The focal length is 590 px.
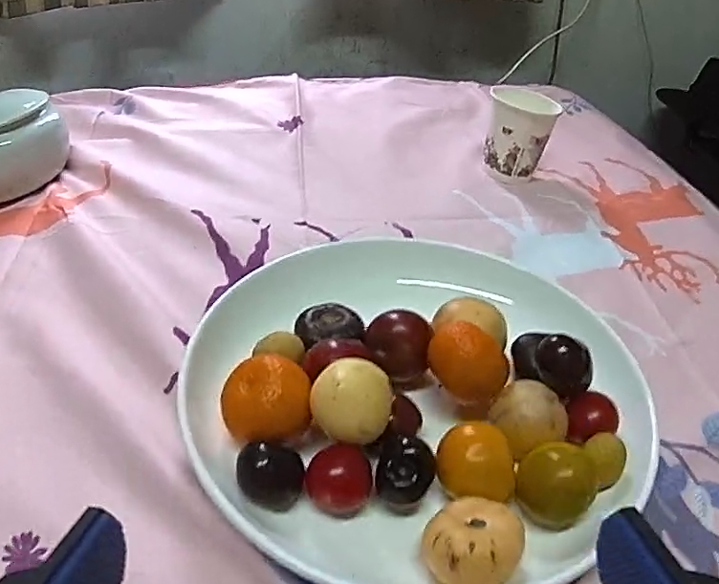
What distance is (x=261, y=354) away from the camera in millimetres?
314

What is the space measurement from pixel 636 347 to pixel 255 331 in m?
0.26

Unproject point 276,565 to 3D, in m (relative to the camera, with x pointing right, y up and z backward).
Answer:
(-0.036, -0.118, -0.234)

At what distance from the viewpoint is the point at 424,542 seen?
226 mm

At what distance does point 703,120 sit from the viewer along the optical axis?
1.14 m

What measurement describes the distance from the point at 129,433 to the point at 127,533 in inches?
2.36

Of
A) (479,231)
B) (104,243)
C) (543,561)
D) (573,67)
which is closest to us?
(543,561)

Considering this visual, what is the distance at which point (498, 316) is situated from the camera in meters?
0.34

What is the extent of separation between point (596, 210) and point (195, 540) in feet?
1.47

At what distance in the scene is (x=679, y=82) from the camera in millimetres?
1290

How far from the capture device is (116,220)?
46.7 cm

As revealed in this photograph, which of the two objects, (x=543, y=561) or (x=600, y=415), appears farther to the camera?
(x=600, y=415)

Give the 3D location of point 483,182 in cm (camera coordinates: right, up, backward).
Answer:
(11.9, 10.8, -55.6)

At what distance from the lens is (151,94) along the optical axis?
2.271 feet

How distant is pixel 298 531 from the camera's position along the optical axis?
9.79 inches

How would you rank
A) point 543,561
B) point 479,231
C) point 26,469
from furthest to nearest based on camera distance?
point 479,231
point 26,469
point 543,561

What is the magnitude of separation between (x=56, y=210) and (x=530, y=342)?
402 mm

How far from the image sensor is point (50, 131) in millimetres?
498

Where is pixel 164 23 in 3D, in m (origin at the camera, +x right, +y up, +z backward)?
(-0.392, 0.555, -1.068)

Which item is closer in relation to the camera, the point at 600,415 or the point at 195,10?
the point at 600,415

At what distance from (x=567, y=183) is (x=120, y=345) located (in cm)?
44.1

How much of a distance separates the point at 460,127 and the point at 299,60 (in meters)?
0.64
